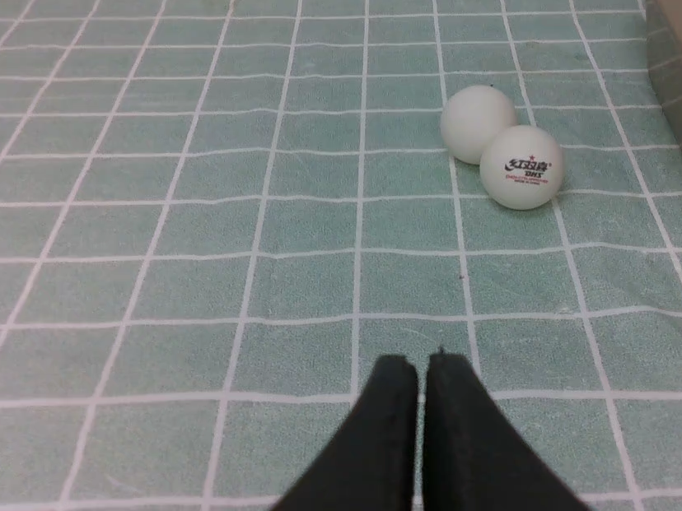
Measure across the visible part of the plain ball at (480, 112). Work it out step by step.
Real size ≈ 3.9 cm
Edges: (446, 148), (501, 92)
Apparent size = √((501 - 446)² + (148 - 92)²) = 78 px
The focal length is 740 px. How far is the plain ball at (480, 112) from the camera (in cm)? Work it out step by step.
Distance from the camera = focal length · real size / apparent size = 740 · 3.9 / 78 = 37.0 cm
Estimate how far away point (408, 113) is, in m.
0.419
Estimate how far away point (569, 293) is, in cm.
31.6
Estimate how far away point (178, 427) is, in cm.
26.4
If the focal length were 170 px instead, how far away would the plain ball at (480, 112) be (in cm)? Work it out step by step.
Distance from the camera = focal length · real size / apparent size = 170 · 3.9 / 78 = 8.5 cm
